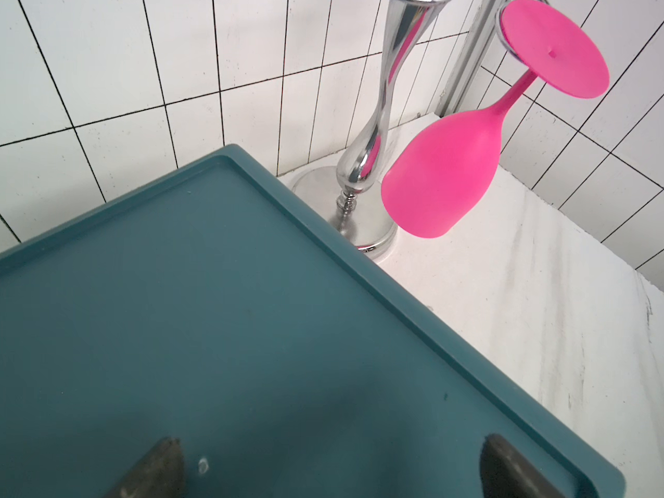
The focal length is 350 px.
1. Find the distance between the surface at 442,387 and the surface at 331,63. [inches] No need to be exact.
16
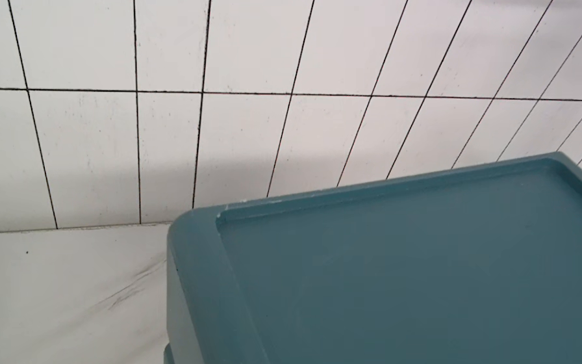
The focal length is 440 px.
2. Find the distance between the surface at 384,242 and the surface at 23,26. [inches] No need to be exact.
11
